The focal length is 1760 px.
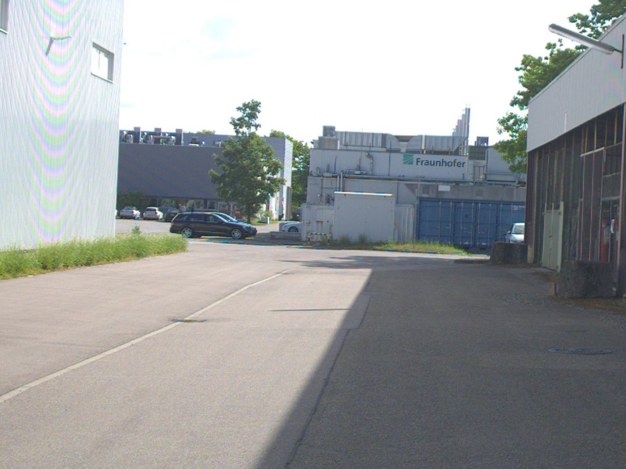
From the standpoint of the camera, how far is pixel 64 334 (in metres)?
21.5

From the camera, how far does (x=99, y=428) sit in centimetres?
1257

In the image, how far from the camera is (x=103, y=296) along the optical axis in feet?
97.9

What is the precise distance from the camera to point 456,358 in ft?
62.0

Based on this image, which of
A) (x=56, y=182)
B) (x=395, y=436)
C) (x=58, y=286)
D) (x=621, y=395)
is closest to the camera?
(x=395, y=436)

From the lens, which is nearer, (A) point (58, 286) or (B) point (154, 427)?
(B) point (154, 427)

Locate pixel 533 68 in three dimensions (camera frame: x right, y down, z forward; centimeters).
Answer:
(895, -670, 7124)

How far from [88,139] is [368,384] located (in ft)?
126

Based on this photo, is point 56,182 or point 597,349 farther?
point 56,182

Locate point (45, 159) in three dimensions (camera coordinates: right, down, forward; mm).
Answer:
(-7168, -1997, 47328)

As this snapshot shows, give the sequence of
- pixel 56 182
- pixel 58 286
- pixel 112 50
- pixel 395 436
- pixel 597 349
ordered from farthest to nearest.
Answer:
pixel 112 50 → pixel 56 182 → pixel 58 286 → pixel 597 349 → pixel 395 436

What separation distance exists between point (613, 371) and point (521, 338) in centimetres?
484

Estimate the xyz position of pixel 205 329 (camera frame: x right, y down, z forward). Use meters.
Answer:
(-1.45, 1.28, 23.83)

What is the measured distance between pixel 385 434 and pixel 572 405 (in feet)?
8.93

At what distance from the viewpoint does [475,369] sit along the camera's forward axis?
17.6 metres

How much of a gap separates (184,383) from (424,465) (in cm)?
517

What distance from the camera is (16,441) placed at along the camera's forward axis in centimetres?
1182

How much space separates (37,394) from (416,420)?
350 cm

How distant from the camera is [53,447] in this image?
11.5 metres

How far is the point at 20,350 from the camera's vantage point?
1894 cm

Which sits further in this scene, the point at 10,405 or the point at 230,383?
the point at 230,383

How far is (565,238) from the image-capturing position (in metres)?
54.0

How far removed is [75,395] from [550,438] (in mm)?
4430
